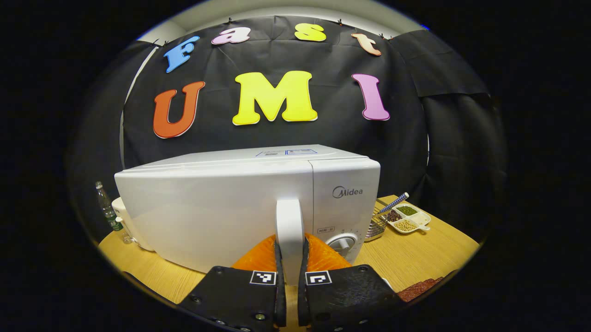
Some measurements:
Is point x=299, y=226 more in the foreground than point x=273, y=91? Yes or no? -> yes
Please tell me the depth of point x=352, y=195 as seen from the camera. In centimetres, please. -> 12.9cm
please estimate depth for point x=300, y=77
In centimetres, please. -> 53.3cm
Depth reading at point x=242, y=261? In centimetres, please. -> 8.4cm
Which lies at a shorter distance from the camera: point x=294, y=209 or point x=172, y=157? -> point x=294, y=209
